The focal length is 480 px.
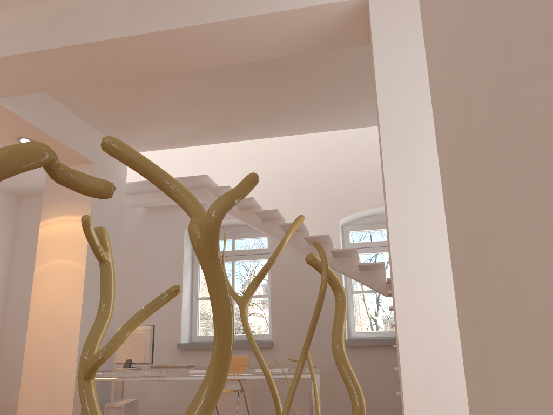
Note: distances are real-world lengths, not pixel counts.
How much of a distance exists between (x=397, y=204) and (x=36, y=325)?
168 inches

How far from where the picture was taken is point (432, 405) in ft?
7.44

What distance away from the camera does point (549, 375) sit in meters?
0.19

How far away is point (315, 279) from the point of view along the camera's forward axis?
6508 mm

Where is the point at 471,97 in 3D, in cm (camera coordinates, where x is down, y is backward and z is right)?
(-7, -28, 12)

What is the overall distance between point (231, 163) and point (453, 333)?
5.31 m

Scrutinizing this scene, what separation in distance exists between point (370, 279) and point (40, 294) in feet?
12.2

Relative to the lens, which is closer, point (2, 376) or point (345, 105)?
point (345, 105)

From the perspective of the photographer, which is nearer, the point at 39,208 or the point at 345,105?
the point at 345,105

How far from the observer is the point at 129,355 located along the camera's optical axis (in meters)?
4.86

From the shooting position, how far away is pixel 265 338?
6.77m

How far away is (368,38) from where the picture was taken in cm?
334

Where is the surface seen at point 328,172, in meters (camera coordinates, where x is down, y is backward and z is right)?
(-0.50, -6.88, 0.75)

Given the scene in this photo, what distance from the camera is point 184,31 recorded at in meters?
3.23

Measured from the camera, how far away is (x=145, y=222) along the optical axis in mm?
7296

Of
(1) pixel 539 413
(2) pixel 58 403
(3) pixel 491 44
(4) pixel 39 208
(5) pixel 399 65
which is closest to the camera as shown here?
(1) pixel 539 413

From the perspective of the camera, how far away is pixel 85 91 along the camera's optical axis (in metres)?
4.71

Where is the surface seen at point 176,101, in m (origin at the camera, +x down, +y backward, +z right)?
(-1.10, -4.95, -1.03)

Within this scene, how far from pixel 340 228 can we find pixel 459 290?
643 centimetres

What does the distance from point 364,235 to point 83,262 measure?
16.6ft

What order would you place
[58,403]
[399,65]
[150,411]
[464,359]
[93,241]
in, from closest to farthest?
[464,359]
[93,241]
[399,65]
[58,403]
[150,411]

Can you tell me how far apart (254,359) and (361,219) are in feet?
8.08

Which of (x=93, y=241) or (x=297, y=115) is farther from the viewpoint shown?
(x=297, y=115)
